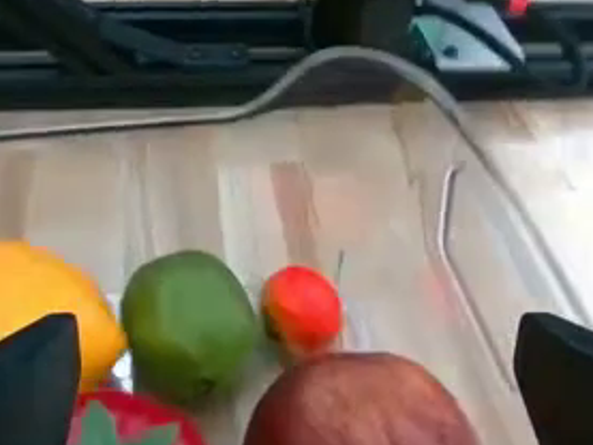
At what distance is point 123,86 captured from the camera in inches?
13.87

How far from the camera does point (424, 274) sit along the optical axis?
305 millimetres

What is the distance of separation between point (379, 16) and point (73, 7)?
14.9 cm

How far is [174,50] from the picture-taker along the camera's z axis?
35.4cm

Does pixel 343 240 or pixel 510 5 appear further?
pixel 510 5

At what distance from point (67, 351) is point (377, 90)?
1.026 ft

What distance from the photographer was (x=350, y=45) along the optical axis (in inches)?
14.33

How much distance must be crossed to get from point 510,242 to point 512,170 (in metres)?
0.051

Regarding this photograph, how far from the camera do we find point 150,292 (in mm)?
229

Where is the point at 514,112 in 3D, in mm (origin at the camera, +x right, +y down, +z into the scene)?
(118, -60, 390)

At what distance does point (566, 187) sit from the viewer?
13.83 inches

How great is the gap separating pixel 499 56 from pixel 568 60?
4.5 cm

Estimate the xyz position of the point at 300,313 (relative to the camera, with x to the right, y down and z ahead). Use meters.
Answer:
(0.001, 0.031, 0.242)

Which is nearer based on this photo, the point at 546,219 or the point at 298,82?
the point at 546,219

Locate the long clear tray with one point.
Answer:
[275,84]

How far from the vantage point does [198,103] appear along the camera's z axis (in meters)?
0.364

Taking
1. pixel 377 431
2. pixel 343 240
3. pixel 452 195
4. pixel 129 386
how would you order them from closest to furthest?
pixel 377 431 → pixel 129 386 → pixel 343 240 → pixel 452 195

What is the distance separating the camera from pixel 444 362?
0.274m

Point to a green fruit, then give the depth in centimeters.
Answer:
[189, 324], 22.3 centimeters
